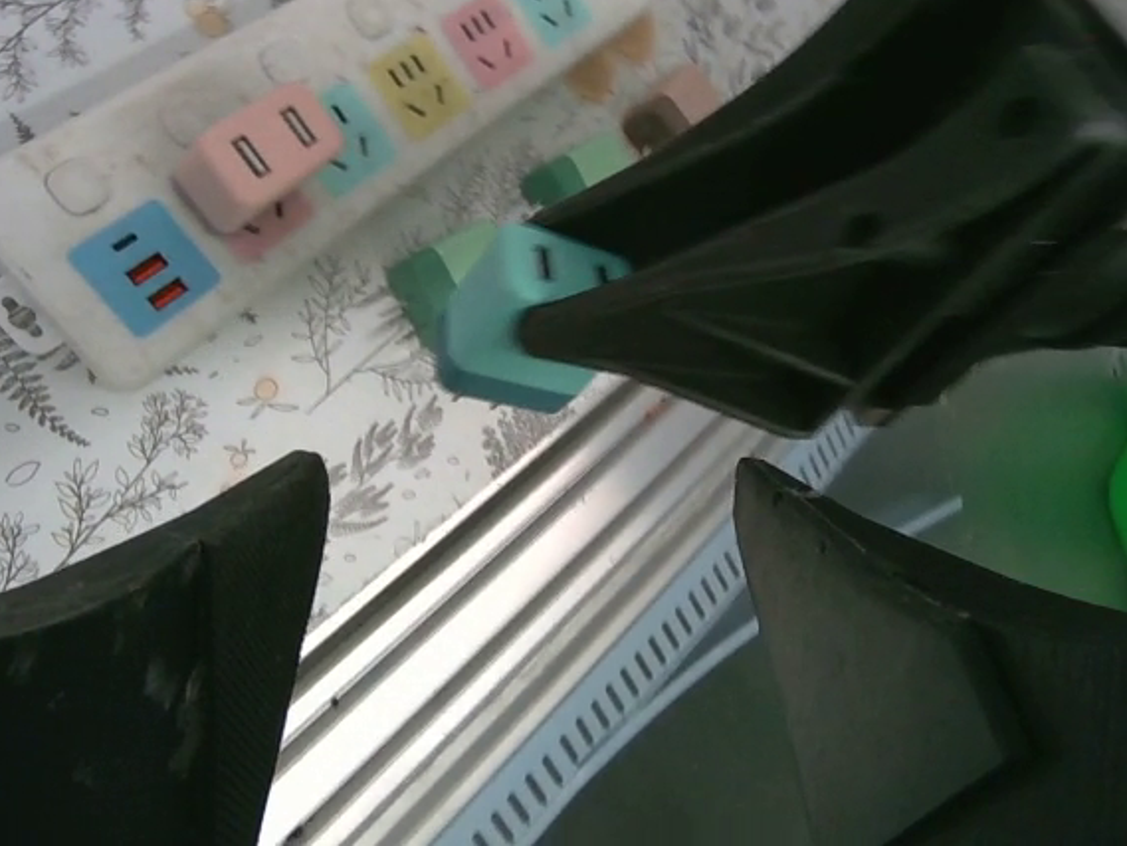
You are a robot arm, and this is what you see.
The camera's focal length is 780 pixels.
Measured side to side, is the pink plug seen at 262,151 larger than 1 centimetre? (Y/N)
Y.
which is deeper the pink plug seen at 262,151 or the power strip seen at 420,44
The power strip.
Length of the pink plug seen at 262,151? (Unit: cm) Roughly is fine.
~5 centimetres.
